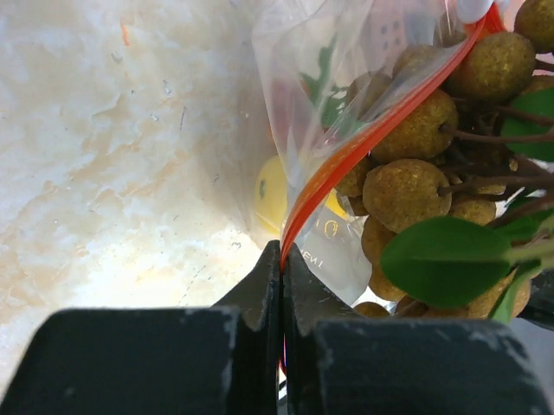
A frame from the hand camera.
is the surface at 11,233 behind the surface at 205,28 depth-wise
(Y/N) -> N.
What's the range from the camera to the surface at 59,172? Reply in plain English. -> The distance from the camera to the surface at 59,172 is 9.2 in.
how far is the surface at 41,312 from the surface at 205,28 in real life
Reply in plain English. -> The surface at 41,312 lies at a distance from the surface at 205,28 of about 9.7 in.
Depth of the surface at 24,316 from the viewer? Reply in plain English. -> In camera coordinates, the surface at 24,316 has a depth of 9.2 in.
